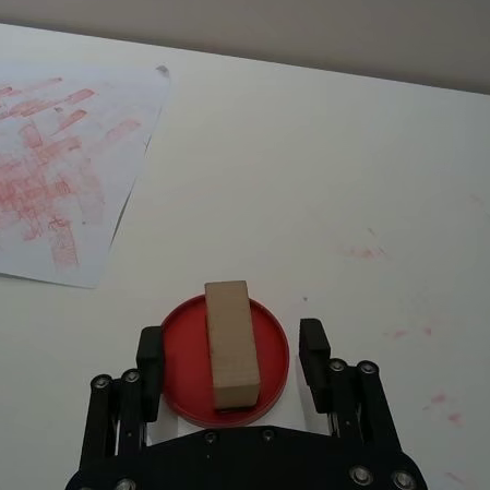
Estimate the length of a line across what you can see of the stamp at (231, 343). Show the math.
Actual size ≈ 5.0 cm
Opposite edges: (225, 281), (239, 408)
Size in the image = √((239 − 225)² + (408 − 281)²) = 128 px
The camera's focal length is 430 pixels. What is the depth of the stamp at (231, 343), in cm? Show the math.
Distance = focal length × actual size / size in the image = 430 × 5.0 / 128 = 16.8 cm
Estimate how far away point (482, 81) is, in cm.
34.0
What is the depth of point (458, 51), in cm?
32.7
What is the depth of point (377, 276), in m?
0.240
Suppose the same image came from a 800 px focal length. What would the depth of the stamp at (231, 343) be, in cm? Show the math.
Distance = focal length × actual size / size in the image = 800 × 5.0 / 128 = 31.2 cm
